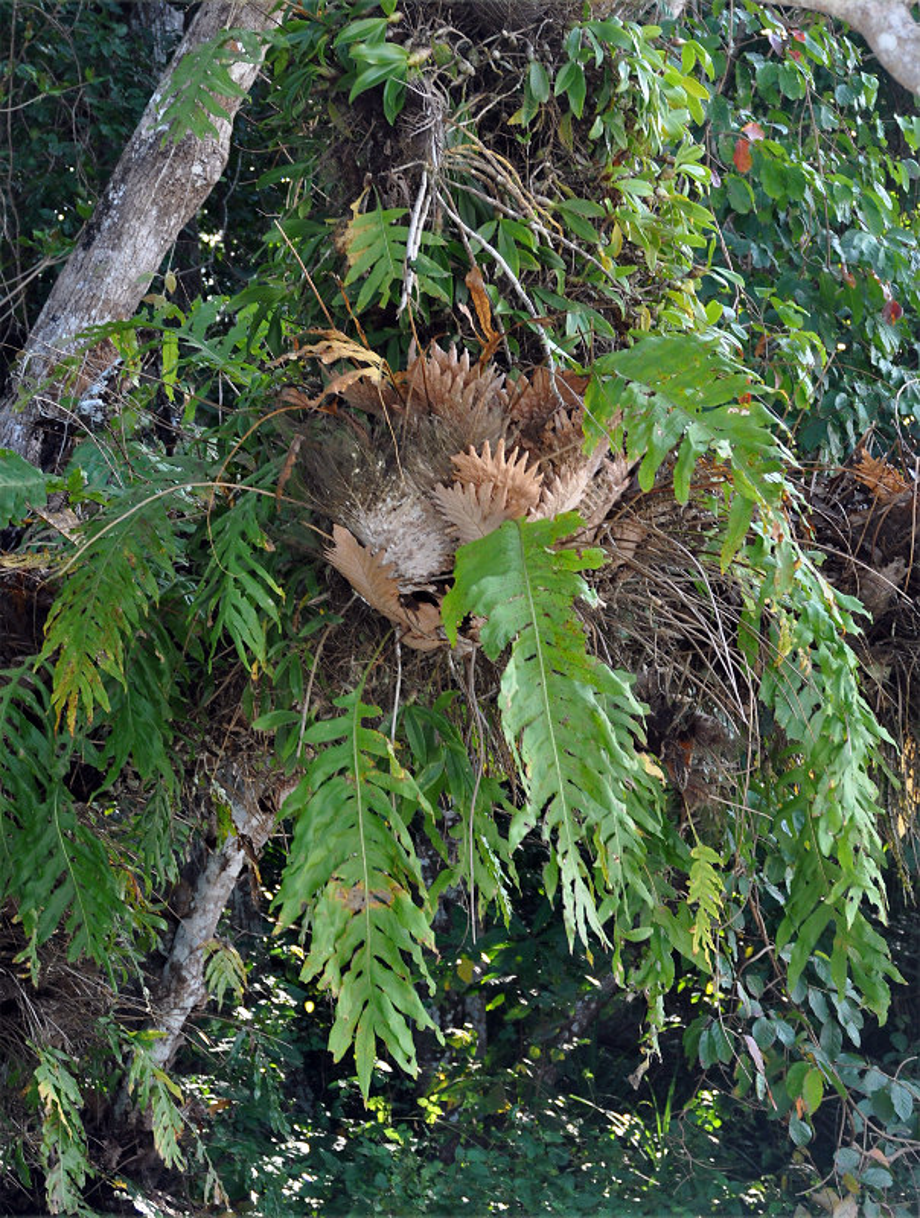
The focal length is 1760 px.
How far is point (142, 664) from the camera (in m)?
3.14
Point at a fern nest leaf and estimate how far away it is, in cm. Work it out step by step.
Pixel: (501, 475)
Edge pixels: (459, 452), (539, 495)
Apparent span = sqrt((539 - 459)^2 + (495 - 452)^2) = 91 px
Real span: about 14.3 cm
Distance = focal length * real span / apparent span = 1760 * 14.3 / 91 = 276.6 cm
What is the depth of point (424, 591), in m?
2.90
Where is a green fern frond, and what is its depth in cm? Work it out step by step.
Pixel: (562, 717)
Edge pixels: (507, 522), (605, 940)
Apparent span = sqrt((605 - 507)^2 + (940 - 522)^2) = 429 px
Real span: about 64.1 cm
Distance = focal length * real span / apparent span = 1760 * 64.1 / 429 = 263.0 cm
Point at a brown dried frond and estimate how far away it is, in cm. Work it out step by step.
Pixel: (384, 591)
Edge pixels: (332, 527), (439, 646)
Apparent span = sqrt((439 - 332)^2 + (646 - 527)^2) = 160 px
Real span: about 26.1 cm
Distance = focal length * real span / apparent span = 1760 * 26.1 / 160 = 287.1 cm
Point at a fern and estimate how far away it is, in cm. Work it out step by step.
Pixel: (823, 780)
Edge pixels: (791, 542), (882, 1017)
Apparent span = sqrt((882 - 791)^2 + (1017 - 542)^2) = 484 px
Real span: about 85.6 cm
Distance = focal length * real span / apparent span = 1760 * 85.6 / 484 = 311.3 cm
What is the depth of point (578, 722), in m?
2.60
